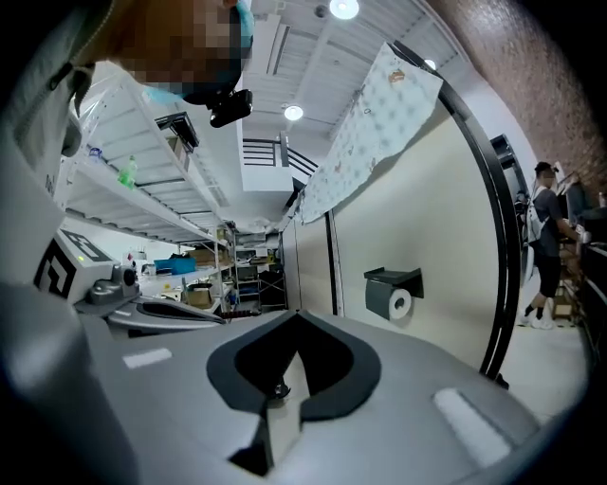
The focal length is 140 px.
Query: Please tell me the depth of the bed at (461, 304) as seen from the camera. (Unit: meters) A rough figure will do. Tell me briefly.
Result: I can't tell, because I don't see any bed.
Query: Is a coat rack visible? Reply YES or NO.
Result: NO
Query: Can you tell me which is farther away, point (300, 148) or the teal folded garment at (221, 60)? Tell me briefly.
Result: I don't see the teal folded garment anywhere in the frame.
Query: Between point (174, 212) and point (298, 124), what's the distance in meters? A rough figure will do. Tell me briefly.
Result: Measured point to point, point (174, 212) and point (298, 124) are 4.9m apart.
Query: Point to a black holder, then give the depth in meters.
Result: (394, 278), 0.3m
